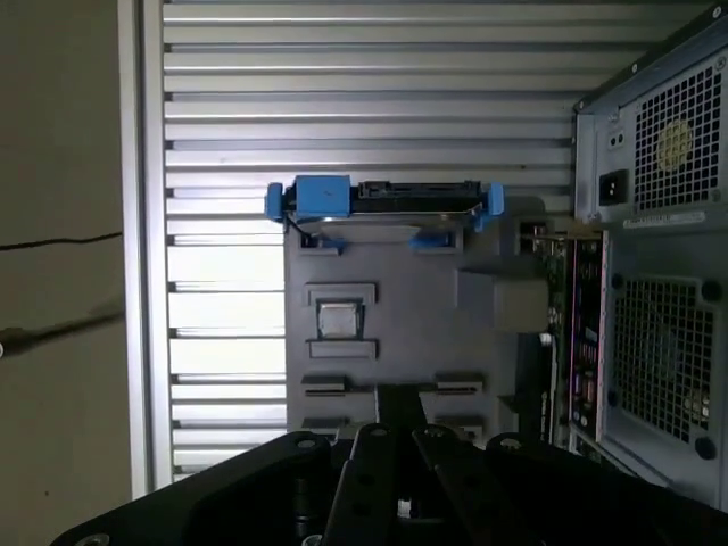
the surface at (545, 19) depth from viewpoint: 37.0 cm.
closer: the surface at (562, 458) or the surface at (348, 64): The surface at (562, 458).
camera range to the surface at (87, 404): 117.8 cm.
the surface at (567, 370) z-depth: 37.8 cm.
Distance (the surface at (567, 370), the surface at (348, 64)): 31.5 cm.
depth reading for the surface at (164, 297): 37.6 cm.
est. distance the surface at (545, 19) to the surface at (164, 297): 39.4 cm.
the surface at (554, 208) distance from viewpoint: 37.8 cm.
